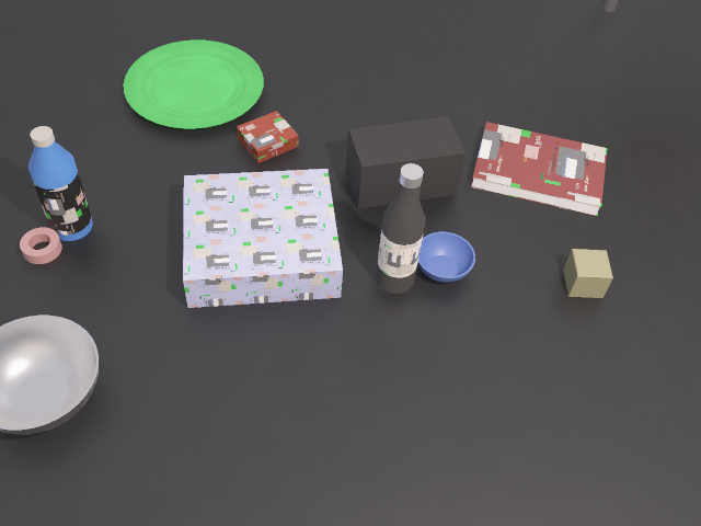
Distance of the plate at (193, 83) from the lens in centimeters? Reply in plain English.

Looking through the camera, the plate at (193, 83) is about 148.8 cm away.

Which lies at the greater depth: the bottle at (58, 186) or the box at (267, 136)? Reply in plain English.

Seen from the camera, of the bottle at (58, 186) and the box at (267, 136) the further one is the box.

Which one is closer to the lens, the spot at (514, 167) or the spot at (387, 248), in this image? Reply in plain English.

Between the spot at (514, 167) and the spot at (387, 248), the one more in the foreground is the spot at (387, 248).

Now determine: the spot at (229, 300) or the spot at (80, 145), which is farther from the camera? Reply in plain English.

Given the spot at (229, 300) and the spot at (80, 145), the farther one from the lens is the spot at (80, 145).

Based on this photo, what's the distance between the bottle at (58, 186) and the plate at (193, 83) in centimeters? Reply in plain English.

The distance separating the bottle at (58, 186) and the plate at (193, 83) is roughly 42.4 cm.

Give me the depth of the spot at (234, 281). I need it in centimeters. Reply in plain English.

The estimated depth of the spot at (234, 281) from the camera is 113.9 cm.

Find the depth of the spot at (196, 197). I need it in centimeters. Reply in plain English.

The depth of the spot at (196, 197) is 122.2 cm.

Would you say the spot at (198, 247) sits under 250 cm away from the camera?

yes

